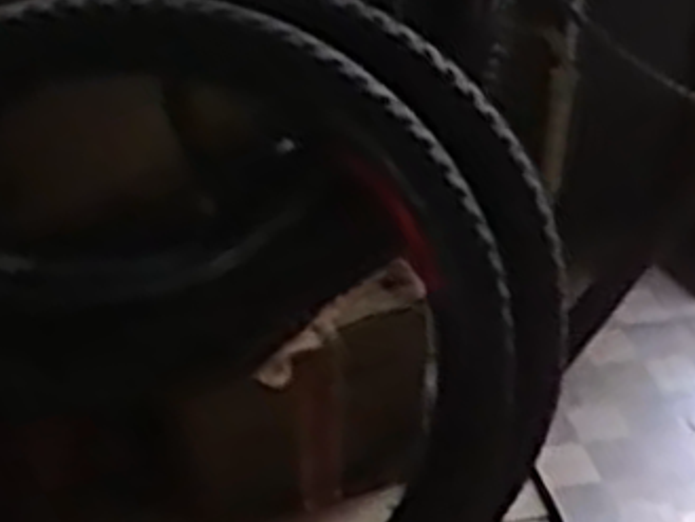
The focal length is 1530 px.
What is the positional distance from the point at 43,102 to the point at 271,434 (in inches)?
16.26

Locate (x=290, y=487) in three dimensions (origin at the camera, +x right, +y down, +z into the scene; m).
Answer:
(-0.059, 0.233, 1.572)

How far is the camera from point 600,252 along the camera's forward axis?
64.84 inches

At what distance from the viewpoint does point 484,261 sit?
1374 millimetres

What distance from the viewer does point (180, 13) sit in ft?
4.130

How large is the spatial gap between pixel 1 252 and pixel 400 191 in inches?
14.03

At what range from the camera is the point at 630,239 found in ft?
5.505

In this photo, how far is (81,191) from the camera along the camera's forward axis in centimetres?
135.2

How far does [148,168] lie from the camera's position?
4.420 ft

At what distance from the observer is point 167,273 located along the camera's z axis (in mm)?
1411

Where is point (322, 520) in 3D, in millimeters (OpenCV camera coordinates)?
(-27, 277, 1620)

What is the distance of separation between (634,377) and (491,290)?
594mm

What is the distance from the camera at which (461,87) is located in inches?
53.22

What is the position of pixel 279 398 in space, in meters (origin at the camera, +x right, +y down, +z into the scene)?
(-0.066, 0.134, 1.487)

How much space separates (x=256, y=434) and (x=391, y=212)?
0.278 meters

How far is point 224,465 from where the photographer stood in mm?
1511
